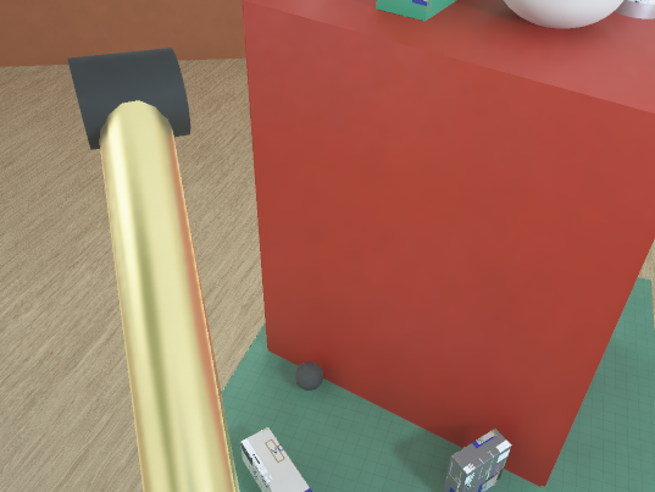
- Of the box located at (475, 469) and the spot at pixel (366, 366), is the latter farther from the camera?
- Yes
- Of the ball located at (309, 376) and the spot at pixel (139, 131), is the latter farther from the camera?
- No
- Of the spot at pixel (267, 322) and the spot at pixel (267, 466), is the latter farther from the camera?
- No
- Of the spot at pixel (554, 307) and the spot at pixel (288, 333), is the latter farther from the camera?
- Yes
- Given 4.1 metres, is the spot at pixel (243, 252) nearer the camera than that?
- Yes
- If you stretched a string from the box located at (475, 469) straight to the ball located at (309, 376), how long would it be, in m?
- Roughly 0.262 metres
